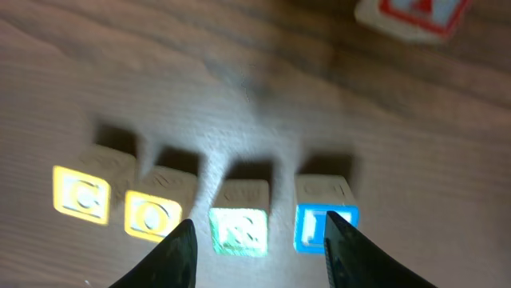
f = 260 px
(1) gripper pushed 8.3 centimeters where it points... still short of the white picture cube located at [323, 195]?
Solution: No
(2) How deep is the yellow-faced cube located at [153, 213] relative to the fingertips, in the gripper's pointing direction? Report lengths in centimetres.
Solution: 4
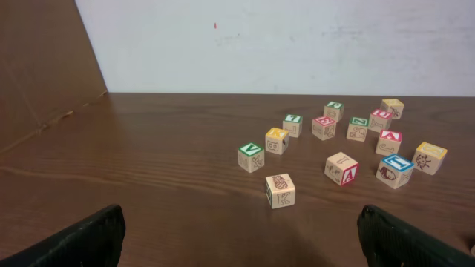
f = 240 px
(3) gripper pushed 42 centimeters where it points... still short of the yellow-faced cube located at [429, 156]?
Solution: No
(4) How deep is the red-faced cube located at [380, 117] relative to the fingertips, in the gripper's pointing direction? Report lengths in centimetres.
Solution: 32
